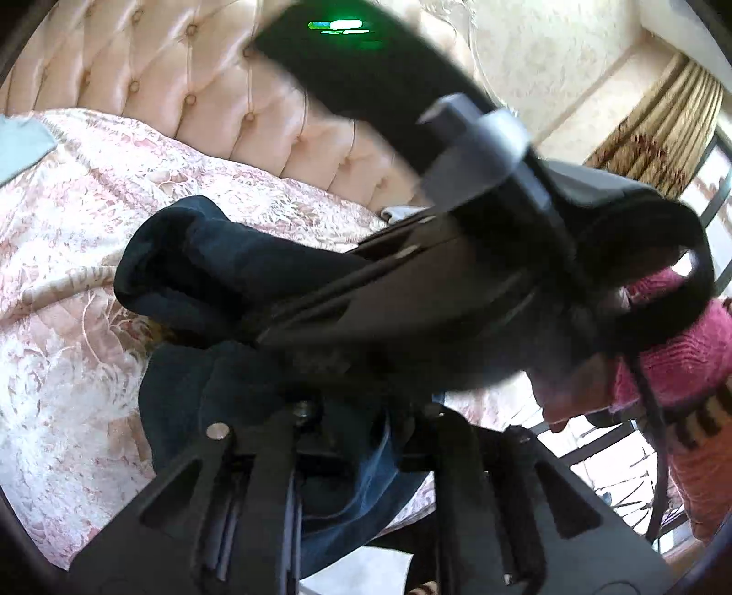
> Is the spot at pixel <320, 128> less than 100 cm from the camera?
Yes.
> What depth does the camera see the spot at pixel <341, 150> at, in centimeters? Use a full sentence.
The distance between the lens and the spot at pixel <341, 150> is 58.9 cm.
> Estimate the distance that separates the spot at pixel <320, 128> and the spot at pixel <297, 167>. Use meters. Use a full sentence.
The straight-line distance between the spot at pixel <320, 128> and the spot at pixel <297, 167> is 0.102 m.
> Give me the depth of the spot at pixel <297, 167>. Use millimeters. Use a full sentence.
The z-distance from the camera to the spot at pixel <297, 167> is 572 mm.
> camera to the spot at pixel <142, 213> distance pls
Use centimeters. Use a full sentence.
From the lens, the spot at pixel <142, 213> is about 24.1 cm away.
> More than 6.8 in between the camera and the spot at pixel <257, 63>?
Yes.
